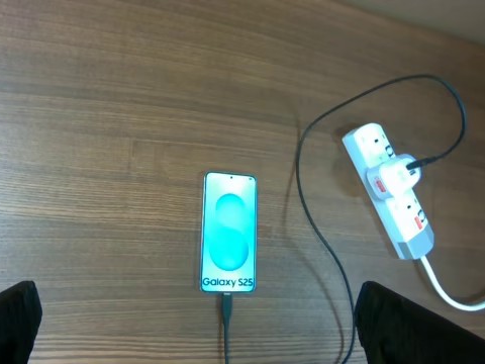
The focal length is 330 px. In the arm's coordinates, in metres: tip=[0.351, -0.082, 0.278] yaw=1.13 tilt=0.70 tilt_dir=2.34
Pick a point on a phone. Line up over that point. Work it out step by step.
Phone: pixel (228, 229)
Going straight down, the gripper lands at: (125, 260)
Error right in the image ≈ 0.123 m
Error up in the image ≈ 0.038 m
Image right, in the arm's axes = (cos(yaw), sin(yaw)) = (cos(1.13), sin(1.13)) = (0.427, 0.904)
Image up, in the arm's axes = (-sin(yaw), cos(yaw)) = (-0.904, 0.427)
Move = error right × image right + error up × image up = 0.123 × (0.427, 0.904) + 0.038 × (-0.904, 0.427) = (0.018, 0.127) m
New position = tip + move = (0.351, -0.082) + (0.018, 0.127) = (0.369, 0.045) m
Length of the move = √(0.018² + 0.127²) = 0.128 m
Already lined up (within 0.02 m)? 0.128 ≥ 0.02, so no
